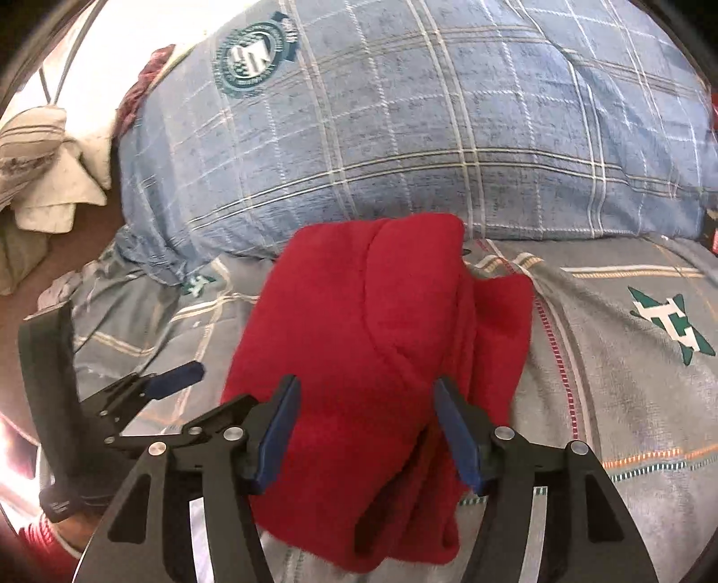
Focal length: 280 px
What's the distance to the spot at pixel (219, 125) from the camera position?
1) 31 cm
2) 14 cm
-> 1)
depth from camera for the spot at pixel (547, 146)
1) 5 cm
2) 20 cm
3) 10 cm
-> 2)
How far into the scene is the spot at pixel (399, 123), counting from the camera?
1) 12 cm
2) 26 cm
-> 2)
